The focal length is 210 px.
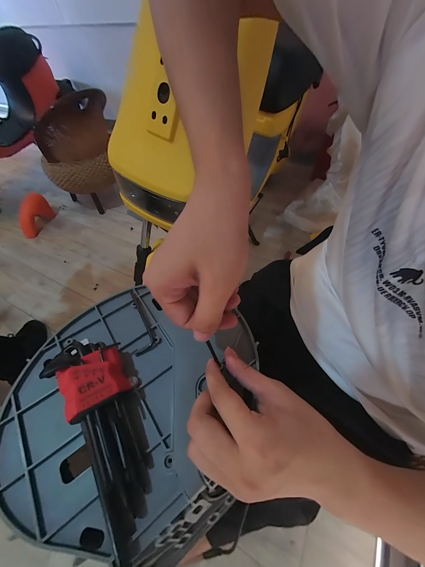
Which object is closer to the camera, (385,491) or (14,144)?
(385,491)

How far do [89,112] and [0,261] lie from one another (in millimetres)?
979

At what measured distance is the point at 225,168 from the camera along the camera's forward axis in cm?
14.3

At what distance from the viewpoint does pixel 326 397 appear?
0.317 metres

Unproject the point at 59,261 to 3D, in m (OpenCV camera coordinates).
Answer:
(-0.879, -0.125, 1.200)

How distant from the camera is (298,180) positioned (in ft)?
4.793

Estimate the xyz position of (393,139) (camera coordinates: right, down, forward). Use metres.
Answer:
(0.144, -0.114, 0.166)

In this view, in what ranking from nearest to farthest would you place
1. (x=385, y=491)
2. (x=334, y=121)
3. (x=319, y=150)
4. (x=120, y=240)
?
1. (x=385, y=491)
2. (x=334, y=121)
3. (x=120, y=240)
4. (x=319, y=150)

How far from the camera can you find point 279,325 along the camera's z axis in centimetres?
38.8

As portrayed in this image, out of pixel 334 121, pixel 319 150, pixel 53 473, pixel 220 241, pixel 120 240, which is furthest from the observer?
pixel 319 150

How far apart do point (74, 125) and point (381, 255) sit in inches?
54.09

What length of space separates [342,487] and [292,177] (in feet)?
5.423

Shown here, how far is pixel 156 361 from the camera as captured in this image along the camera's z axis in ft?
0.751

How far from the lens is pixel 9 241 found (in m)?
1.304

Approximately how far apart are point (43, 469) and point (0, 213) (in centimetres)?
191.2

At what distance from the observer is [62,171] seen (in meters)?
1.122

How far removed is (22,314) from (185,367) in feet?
3.972

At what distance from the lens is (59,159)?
1.137 metres

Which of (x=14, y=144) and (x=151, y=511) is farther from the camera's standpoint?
(x=14, y=144)

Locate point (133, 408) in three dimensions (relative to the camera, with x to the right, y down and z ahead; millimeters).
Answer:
(-77, 122, 205)

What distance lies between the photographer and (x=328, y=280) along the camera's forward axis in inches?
13.20

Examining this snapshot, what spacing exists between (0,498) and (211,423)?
0.595 feet

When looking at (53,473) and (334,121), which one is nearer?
(53,473)
